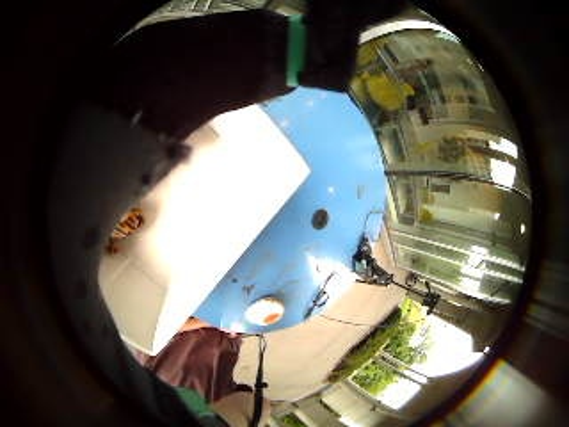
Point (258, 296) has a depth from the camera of 376 millimeters.
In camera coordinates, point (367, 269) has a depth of 516 millimeters.
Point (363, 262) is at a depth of 521 millimeters.
